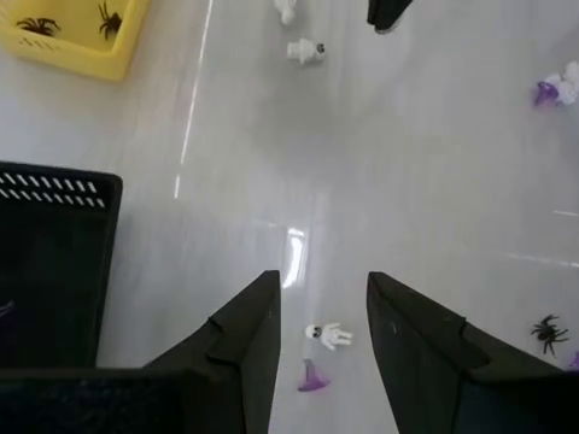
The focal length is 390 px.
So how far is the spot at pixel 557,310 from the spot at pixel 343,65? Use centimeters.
28.8 centimetres
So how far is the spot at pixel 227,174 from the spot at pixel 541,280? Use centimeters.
28.8 centimetres
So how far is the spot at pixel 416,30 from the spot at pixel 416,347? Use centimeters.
37.3 centimetres
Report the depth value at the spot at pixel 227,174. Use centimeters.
30.8 centimetres
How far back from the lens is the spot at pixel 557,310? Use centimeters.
33.9 centimetres
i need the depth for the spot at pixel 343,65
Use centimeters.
34.8 centimetres
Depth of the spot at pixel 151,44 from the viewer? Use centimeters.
31.9 centimetres
